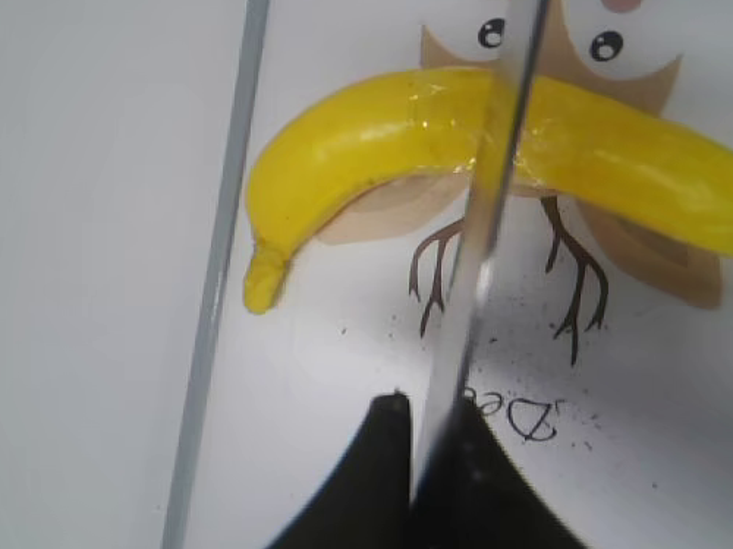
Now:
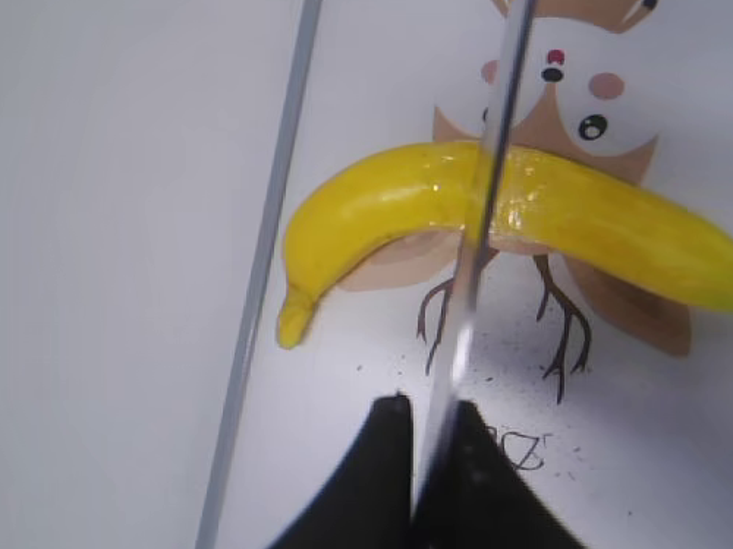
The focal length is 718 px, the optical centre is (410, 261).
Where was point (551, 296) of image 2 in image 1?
[562, 244]
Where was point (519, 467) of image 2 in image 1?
[527, 438]
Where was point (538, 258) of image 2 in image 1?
[546, 200]
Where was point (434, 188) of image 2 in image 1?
[423, 124]
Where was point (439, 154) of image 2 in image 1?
[427, 83]
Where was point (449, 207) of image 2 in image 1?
[440, 146]
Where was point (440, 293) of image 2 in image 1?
[434, 244]
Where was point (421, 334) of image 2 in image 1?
[414, 291]
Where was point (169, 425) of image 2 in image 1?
[130, 402]
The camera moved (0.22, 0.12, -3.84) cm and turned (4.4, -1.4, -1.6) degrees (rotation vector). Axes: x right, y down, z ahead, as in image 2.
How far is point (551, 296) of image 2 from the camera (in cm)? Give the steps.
In image 1: (562, 244)
Lens distortion: small
Without the rotation = (562, 244) rotated by (-4.4, 1.4, 1.6) degrees = (580, 304)
Disparity in x = 580 - 551 = 29 px
Pixels from centre = 580 - 410 = 170 px
Depth = (focal length * move right - pixels from centre * move ahead) / disparity = (718 * 0.22 - 170 * (-3.84)) / 29 = (157.96 - (-652.8)) / 29 = 810.76 / 29 = 28.0 cm
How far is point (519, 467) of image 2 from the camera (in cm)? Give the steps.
In image 1: (527, 438)
Lens distortion: small
Without the rotation = (527, 438) rotated by (-4.4, 1.4, 1.6) degrees = (542, 502)
Disparity in y = 502 - 467 = 35 px
Pixels from centre = 502 - 261 = 241 px
Depth = (focal length * move down - pixels from centre * move ahead) / disparity = (718 * 0.12 - 241 * (-3.84)) / 35 = (86.16 - (-925.44)) / 35 = 1011.6 / 35 = 28.9 cm
